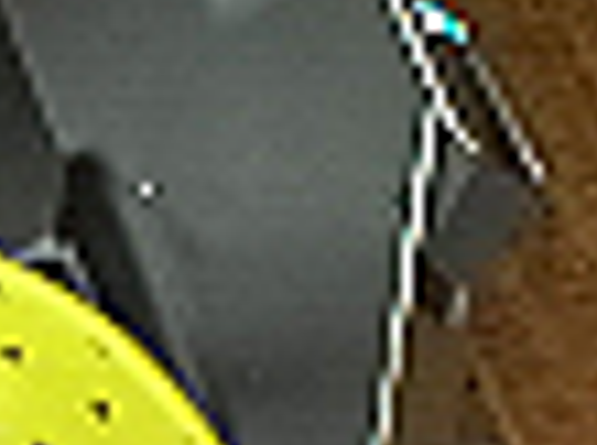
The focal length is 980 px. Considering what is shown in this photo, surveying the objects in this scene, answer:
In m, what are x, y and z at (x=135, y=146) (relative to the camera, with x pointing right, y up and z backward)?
(-0.100, 0.047, -0.598)

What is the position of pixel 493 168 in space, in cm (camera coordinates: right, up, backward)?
(10.2, 2.9, -55.8)

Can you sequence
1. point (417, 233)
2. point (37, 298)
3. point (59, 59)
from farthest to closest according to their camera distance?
point (59, 59) > point (417, 233) > point (37, 298)

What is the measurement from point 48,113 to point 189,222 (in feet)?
0.392

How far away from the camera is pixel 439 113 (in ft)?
1.758

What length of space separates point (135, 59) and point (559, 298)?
414 millimetres

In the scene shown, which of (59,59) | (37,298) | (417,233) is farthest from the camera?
(59,59)

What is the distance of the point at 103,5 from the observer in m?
0.592

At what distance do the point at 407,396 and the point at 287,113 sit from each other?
17.3cm

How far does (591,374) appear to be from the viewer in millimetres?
831

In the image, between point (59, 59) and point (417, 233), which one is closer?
point (417, 233)

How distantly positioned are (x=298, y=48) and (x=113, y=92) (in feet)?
0.393

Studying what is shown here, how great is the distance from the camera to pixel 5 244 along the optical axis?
25.66 inches

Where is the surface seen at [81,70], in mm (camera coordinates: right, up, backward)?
(-135, 96, -602)

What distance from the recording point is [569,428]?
0.842 meters

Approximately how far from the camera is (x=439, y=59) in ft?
1.815

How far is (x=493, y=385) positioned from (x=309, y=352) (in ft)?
1.084

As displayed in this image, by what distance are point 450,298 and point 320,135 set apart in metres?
0.137

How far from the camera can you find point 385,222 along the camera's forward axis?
54.9 cm

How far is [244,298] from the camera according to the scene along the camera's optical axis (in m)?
0.579

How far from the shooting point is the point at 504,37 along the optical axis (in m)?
0.801

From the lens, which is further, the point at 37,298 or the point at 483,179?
the point at 483,179
